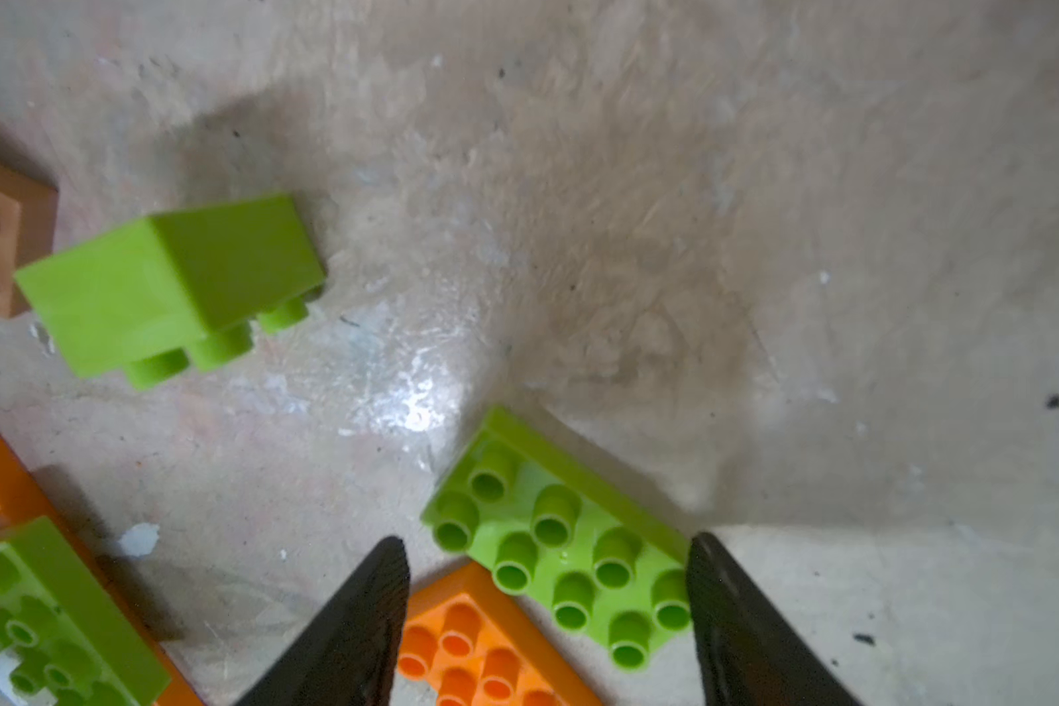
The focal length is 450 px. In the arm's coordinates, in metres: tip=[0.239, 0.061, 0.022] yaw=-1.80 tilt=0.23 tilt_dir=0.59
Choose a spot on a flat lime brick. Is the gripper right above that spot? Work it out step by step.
Flat lime brick: pixel (557, 544)
Where the gripper would land: (547, 554)
Error right in the picture ~ 0.002 m
Error up in the picture ~ 0.004 m
Picture right, in the arm's axes = (cos(yaw), sin(yaw)) = (cos(-1.80), sin(-1.80)) = (-0.227, -0.974)
Picture up, in the arm's axes = (-sin(yaw), cos(yaw)) = (0.974, -0.227)
Move = error right * picture right + error up * picture up = 0.002 * (-0.227, -0.974) + 0.004 * (0.974, -0.227) = (0.003, -0.003) m
New position = tip + move = (0.239, 0.061) + (0.003, -0.003) = (0.242, 0.058) m
Distance to move = sqrt(0.003**2 + (-0.003)**2) = 0.004 m
Lined up (within 0.02 m)? 0.004 < 0.02, so yes
